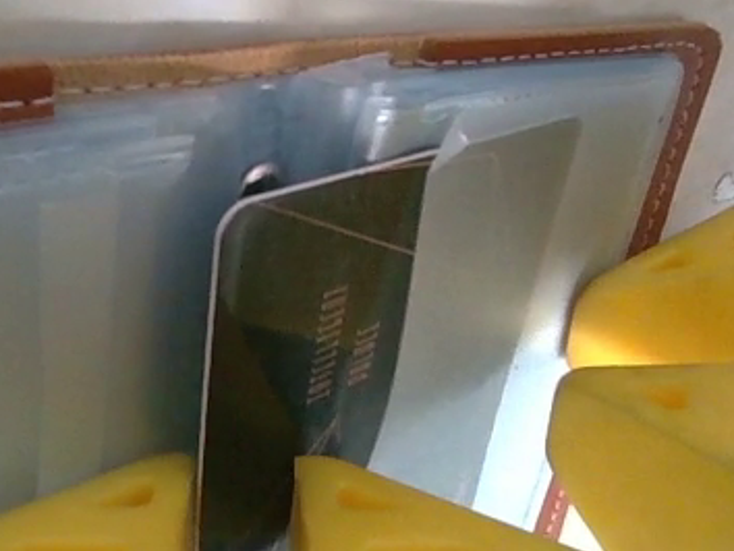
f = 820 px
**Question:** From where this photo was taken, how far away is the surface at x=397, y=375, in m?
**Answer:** 0.100 metres

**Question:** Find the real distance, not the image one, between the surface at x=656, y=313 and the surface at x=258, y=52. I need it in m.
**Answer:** 0.074 metres

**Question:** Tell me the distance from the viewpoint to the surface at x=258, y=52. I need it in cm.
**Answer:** 7.9 centimetres

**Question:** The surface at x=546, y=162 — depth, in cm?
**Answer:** 10.2 centimetres

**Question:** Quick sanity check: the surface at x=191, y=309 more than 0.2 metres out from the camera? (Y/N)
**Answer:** N

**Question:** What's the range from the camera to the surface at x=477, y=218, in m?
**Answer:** 0.097 metres

